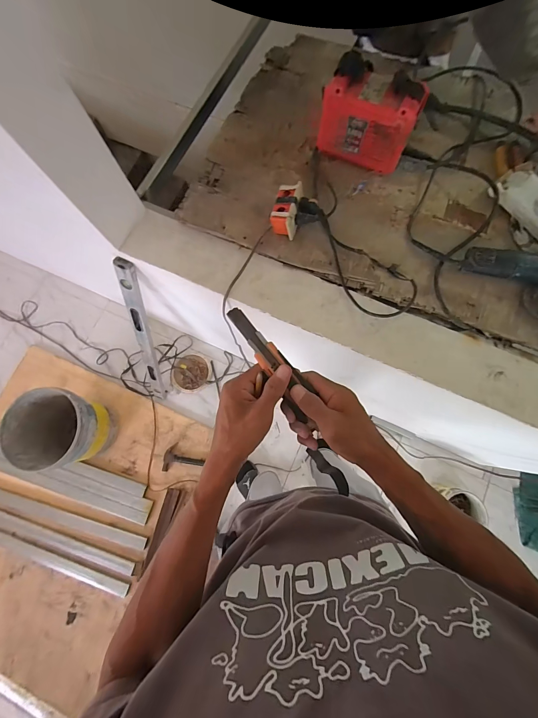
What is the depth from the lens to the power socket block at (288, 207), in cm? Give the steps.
Opposite edges: (299, 181), (288, 239)
Real size parallel to the image plane ≈ 14.4 cm
Apparent size = √((299 − 288)² + (239 − 181)²) = 59 px
Focal length ≈ 300 px
Distance = focal length × real size ÷ apparent size = 300 × 14.4 ÷ 59 = 73.2 cm
